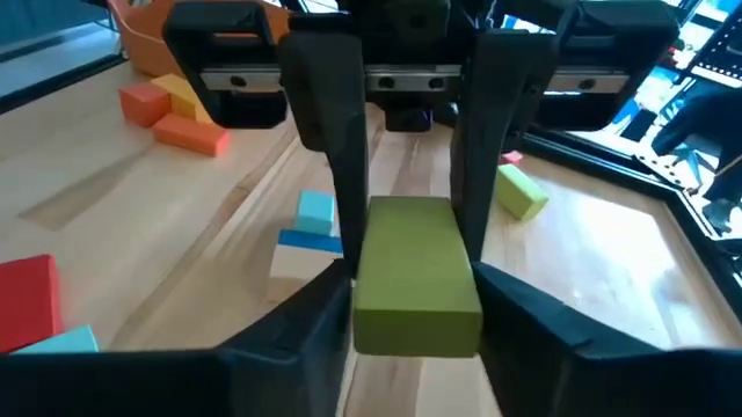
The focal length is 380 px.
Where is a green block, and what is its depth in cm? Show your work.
Location: (415, 302)
Edges: (358, 275), (472, 278)
Span in pixels = sqrt((472 - 358)^2 + (278 - 275)^2) = 114 px
Actual span: about 2.8 cm
Distance = focal length * actual span / span in pixels = 380 * 2.8 / 114 = 9.3 cm
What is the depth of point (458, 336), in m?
0.086
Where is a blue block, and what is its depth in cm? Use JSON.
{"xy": [315, 207], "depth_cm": 30.0}
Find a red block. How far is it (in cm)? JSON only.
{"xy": [29, 285], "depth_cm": 21.5}
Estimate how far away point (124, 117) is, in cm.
36.5
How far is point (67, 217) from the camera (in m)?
0.270
